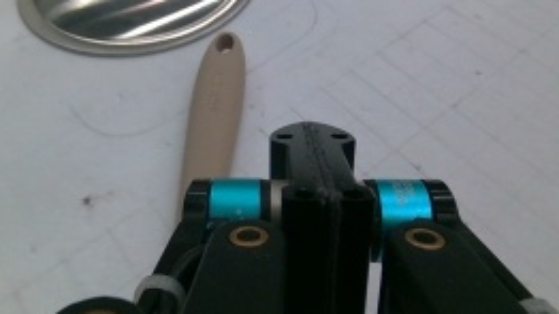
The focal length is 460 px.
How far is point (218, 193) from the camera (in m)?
0.08
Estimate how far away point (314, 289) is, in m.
0.07
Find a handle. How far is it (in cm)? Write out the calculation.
Location: (212, 112)
Edges: (188, 113), (239, 121)
Size in pixels = √((239 − 188)² + (121 − 113)²) = 52 px
Physical size ≈ 2.3 cm
Distance = focal length × physical size / size in pixels = 460 × 2.3 / 52 = 20.3 cm
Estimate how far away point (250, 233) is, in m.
0.07
